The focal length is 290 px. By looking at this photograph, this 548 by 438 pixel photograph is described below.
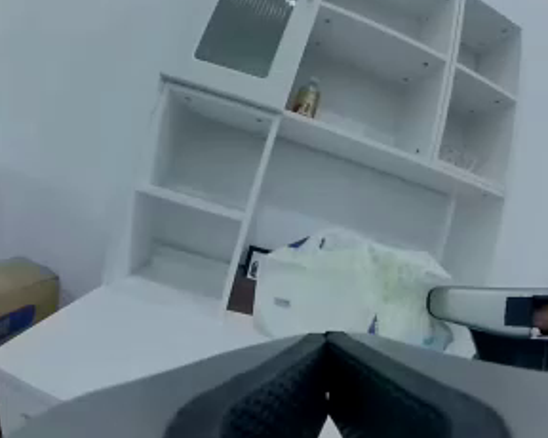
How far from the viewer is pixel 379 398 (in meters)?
0.077

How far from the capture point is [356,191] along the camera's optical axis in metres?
0.897

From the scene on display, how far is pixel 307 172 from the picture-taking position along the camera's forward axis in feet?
2.901

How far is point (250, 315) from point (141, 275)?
309mm

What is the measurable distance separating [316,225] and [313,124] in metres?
0.363

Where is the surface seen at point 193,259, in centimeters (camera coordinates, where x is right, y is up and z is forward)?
(-24.7, -12.6, 87.8)

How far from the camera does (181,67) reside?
1.944 ft

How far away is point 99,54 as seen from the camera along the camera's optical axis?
0.814 metres

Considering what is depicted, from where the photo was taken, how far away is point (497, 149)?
71.0cm

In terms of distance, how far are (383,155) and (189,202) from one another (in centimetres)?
49.7

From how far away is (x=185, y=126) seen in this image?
2.696 feet

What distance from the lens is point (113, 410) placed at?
62 mm

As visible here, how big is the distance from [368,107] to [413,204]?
37.0cm

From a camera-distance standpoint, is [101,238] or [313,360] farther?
[101,238]

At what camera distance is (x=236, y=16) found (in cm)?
59.0

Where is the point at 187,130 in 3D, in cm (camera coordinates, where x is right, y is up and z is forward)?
(-26.8, 26.5, 84.4)

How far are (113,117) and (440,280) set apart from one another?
977 millimetres

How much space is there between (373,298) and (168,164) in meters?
0.752

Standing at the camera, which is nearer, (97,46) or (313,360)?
(313,360)

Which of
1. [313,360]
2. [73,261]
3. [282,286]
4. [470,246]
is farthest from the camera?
[73,261]

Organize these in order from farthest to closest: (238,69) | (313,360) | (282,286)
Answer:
(238,69), (282,286), (313,360)

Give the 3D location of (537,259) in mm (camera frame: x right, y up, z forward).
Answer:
(1173, -221, 982)

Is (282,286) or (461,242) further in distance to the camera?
(461,242)
